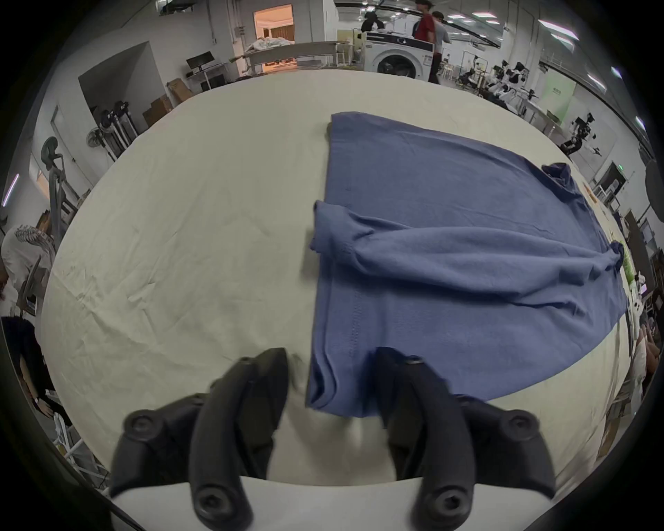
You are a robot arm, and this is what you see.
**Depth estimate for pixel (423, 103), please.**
It's about 28.3 cm away.

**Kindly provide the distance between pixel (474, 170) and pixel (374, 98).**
Estimated: 23.4 cm.

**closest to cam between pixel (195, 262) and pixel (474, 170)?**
It's pixel (195, 262).

